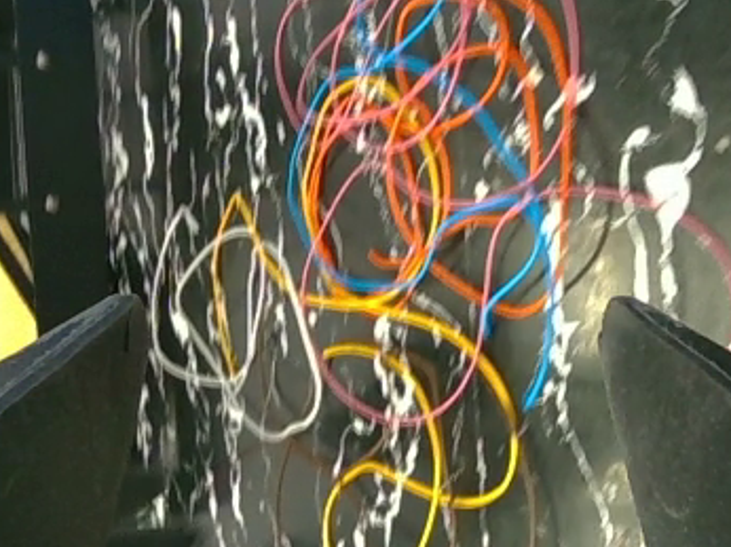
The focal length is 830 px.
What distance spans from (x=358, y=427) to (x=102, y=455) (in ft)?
0.902

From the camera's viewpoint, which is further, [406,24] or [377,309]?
[377,309]

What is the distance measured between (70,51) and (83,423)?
48.9 centimetres

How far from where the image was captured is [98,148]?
56.6 centimetres

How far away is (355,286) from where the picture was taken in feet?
1.258

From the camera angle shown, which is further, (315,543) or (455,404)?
(315,543)

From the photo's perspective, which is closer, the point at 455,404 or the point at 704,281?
the point at 704,281

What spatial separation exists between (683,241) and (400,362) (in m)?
0.150

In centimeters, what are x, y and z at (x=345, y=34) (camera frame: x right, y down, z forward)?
(-0.9, -10.8, 36.6)

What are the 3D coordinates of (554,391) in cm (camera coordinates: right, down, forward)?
(6.7, 4.2, 29.7)

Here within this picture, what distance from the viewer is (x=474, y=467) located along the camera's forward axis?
33.6 cm

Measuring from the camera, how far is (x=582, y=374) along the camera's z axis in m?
0.286

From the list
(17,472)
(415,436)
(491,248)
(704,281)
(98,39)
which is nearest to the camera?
(17,472)

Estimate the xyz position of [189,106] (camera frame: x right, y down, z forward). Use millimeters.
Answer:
(-107, -102, 499)

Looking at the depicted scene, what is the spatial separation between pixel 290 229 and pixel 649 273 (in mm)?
210

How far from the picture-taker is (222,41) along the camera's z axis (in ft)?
1.495

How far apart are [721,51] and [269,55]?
0.812 feet

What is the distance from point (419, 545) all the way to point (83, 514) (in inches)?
10.68

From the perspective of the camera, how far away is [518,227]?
0.299m

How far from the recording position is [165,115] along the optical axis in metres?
0.525

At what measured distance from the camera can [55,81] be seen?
1.787ft

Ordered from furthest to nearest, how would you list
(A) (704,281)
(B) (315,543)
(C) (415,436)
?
(B) (315,543)
(C) (415,436)
(A) (704,281)

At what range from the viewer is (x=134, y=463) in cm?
63.5
